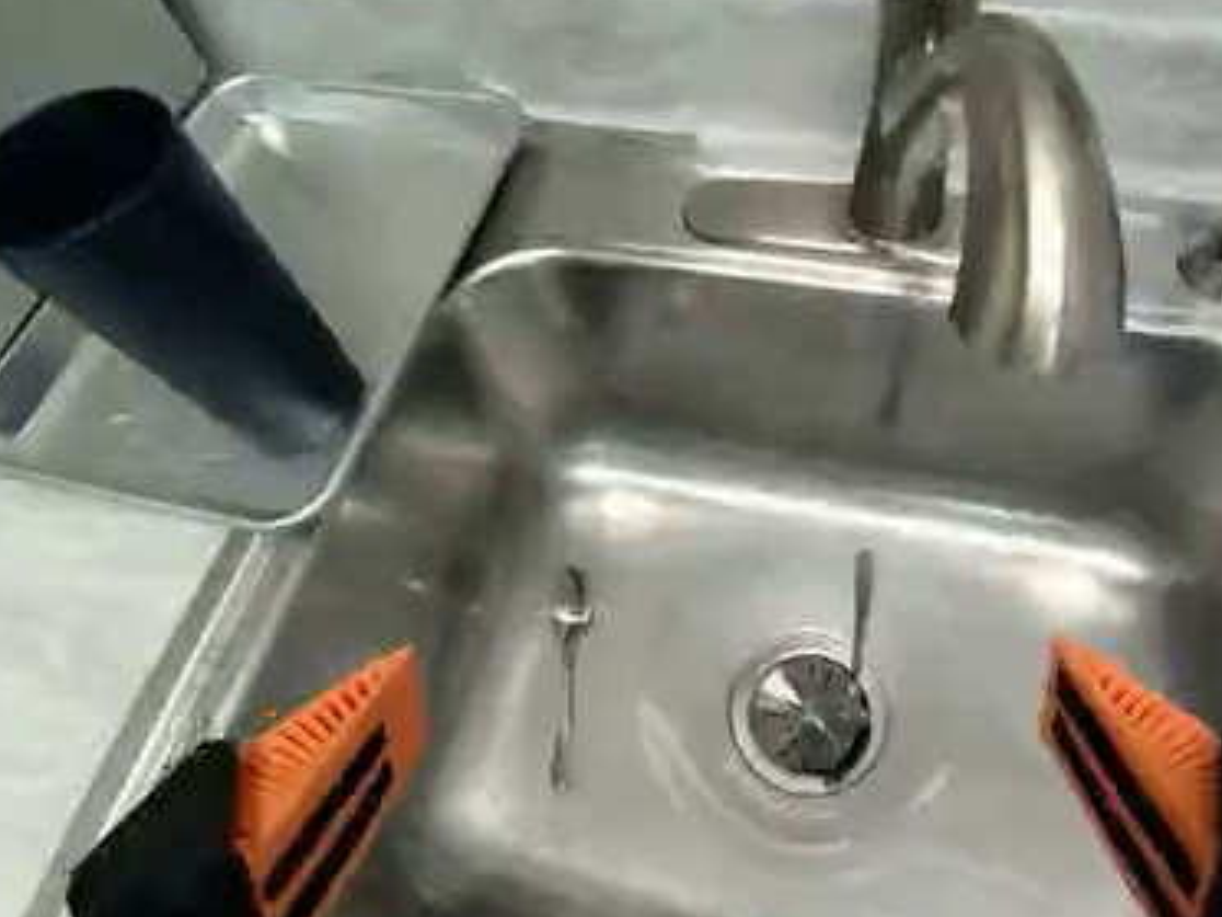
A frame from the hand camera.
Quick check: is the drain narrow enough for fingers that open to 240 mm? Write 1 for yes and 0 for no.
1
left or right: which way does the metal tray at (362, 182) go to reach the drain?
right
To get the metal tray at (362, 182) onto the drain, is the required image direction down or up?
down
